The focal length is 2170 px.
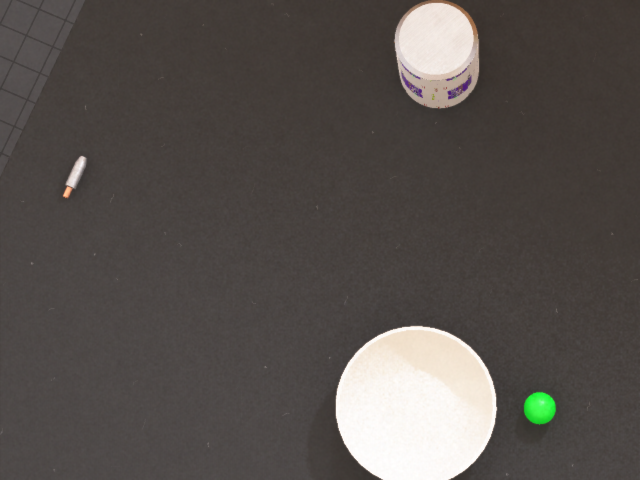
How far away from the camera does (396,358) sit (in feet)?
6.47

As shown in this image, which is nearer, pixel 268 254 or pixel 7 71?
pixel 268 254

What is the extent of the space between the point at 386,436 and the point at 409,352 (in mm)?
79

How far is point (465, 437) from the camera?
6.410ft

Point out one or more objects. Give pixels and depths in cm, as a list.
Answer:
- plug (75,175): 203.2 cm
- ball (539,408): 193.9 cm

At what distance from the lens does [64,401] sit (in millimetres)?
2003

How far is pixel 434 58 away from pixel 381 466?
1.202 feet

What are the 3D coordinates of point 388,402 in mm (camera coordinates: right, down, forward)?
(62, 148, 1975)

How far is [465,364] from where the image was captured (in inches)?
77.03

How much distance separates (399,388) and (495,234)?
0.17 metres

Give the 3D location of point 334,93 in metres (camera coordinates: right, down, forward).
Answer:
(0.014, -0.137, 2.037)

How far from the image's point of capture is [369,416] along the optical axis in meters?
1.97

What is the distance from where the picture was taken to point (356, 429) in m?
1.96

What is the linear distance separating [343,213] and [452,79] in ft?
0.57

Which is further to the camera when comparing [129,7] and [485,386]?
[129,7]

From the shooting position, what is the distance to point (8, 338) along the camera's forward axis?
201.8cm

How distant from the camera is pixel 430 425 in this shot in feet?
6.46

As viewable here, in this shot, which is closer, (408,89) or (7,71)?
(408,89)
